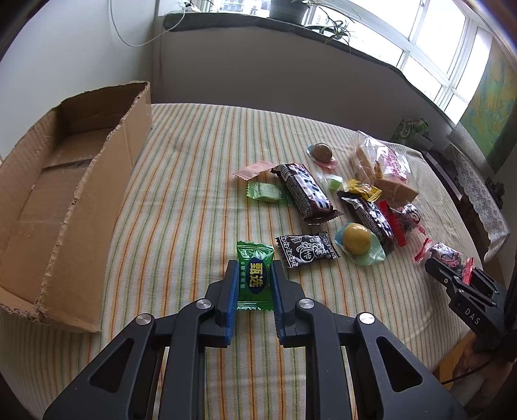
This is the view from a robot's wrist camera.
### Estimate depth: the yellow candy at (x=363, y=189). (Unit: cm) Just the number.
19.0

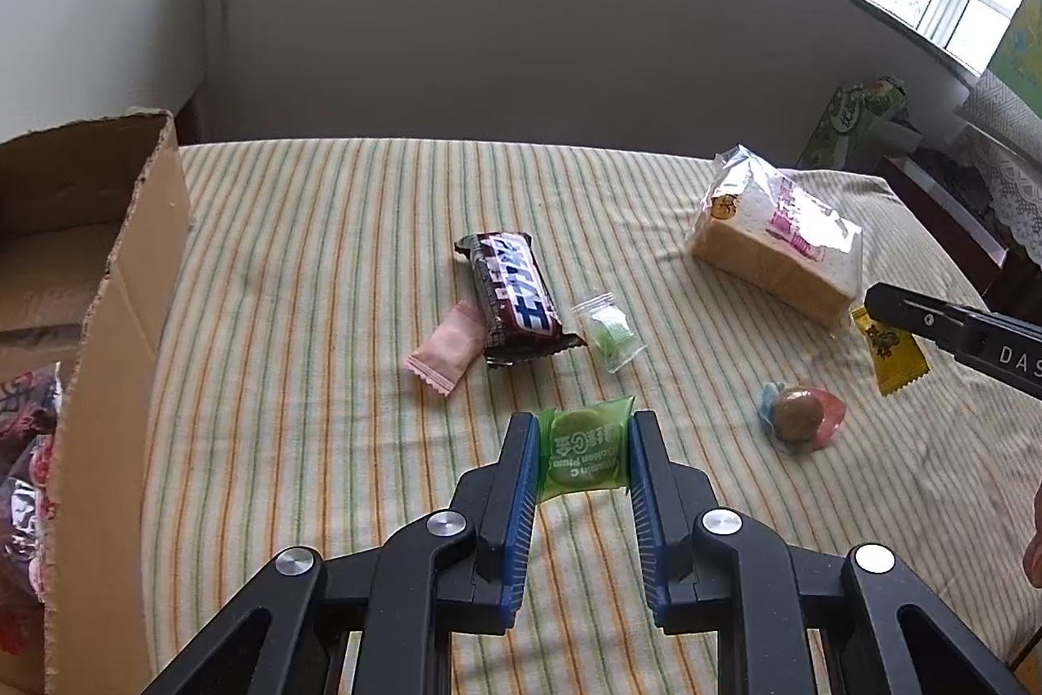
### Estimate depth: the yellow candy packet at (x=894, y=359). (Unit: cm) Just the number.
20.3

